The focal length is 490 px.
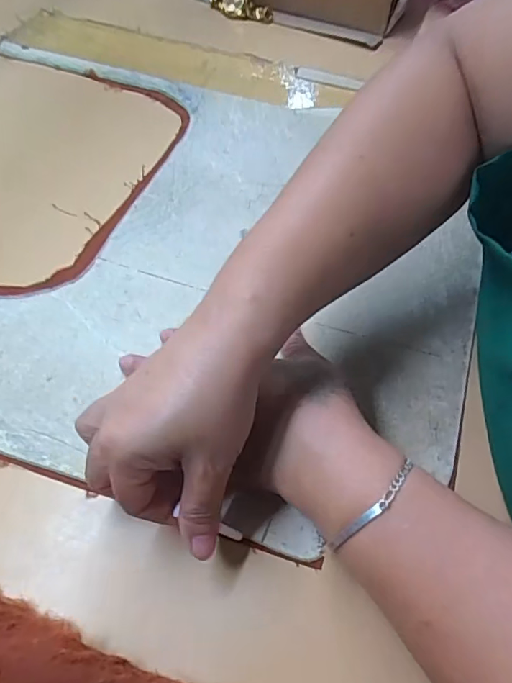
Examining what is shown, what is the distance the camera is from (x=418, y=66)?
0.795ft

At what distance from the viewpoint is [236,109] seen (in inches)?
18.97

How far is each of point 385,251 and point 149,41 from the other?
432 millimetres

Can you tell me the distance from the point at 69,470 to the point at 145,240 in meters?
0.18

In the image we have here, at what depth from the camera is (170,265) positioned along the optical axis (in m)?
0.37

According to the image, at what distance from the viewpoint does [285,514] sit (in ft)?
0.86

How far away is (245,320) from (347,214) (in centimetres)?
7.0

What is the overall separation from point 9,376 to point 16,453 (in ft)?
0.18

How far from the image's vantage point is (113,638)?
0.23 m

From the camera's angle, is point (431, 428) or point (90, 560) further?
point (431, 428)

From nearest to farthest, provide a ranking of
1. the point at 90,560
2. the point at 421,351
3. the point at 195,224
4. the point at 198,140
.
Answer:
1. the point at 90,560
2. the point at 421,351
3. the point at 195,224
4. the point at 198,140

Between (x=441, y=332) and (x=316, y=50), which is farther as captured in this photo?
(x=316, y=50)

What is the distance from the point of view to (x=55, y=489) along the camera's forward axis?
0.27 metres

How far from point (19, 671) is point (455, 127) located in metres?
0.32

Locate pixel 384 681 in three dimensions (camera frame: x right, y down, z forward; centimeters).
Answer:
(6.2, 16.3, 21.9)

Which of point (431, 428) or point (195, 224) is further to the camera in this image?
point (195, 224)

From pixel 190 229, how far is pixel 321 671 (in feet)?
1.00

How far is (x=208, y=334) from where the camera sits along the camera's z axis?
8.32 inches

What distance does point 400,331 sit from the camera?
1.091 feet

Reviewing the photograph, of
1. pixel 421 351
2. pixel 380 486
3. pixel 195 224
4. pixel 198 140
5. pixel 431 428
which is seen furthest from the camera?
pixel 198 140

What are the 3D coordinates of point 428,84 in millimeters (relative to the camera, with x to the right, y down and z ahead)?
(84, -123, 240)

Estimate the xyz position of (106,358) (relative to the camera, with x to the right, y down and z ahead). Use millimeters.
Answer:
(-97, 12, 321)

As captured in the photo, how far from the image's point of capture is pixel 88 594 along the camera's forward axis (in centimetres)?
23.9
